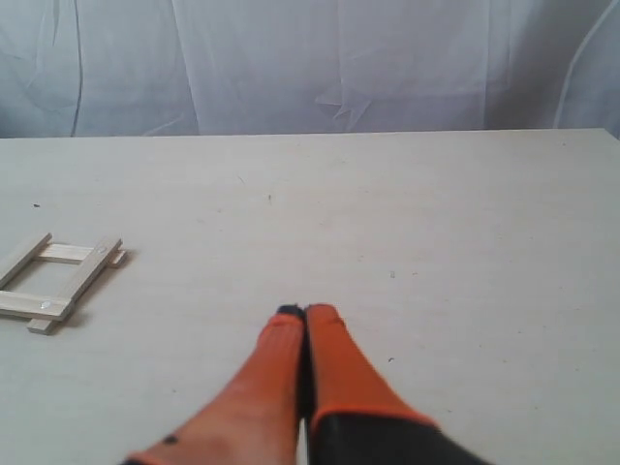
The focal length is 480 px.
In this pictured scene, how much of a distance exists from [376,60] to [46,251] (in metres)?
0.51

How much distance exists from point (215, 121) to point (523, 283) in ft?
1.85

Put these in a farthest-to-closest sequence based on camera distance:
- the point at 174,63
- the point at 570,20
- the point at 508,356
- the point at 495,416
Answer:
the point at 174,63 → the point at 570,20 → the point at 508,356 → the point at 495,416

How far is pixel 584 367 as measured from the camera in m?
0.33

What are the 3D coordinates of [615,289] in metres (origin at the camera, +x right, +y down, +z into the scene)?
(0.248, 0.063, 0.390)

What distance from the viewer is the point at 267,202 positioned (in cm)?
53.3

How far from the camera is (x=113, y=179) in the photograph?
60.1cm

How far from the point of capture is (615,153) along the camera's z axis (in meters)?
0.59

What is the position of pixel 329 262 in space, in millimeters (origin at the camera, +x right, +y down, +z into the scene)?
(19, 46, 438)

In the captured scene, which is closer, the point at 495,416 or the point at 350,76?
the point at 495,416

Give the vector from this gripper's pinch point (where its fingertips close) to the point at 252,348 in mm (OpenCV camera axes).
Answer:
(-41, 70, 235)

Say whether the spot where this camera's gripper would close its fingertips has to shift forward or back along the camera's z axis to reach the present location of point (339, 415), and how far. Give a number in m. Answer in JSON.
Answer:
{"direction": "back", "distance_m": 0.049}

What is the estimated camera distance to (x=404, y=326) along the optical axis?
1.202 ft

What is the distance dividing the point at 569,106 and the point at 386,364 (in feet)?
1.93

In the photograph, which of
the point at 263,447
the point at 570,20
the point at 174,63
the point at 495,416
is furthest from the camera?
the point at 174,63

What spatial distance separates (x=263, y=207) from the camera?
526 mm

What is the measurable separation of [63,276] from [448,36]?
0.58 m

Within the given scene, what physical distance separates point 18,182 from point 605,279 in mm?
654

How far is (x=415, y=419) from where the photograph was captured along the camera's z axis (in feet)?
0.23

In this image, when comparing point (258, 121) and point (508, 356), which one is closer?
point (508, 356)

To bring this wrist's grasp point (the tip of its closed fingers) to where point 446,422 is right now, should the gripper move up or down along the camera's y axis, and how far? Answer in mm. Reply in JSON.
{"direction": "down", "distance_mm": 99}

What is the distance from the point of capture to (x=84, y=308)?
0.40 m

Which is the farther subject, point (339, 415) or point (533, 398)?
point (533, 398)

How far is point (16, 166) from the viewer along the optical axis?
2.127ft

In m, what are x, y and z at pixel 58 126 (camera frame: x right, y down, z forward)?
(-0.446, -0.152, 0.859)

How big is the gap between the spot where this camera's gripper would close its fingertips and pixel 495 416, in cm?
23.5

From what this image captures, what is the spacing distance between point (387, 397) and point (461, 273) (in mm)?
360
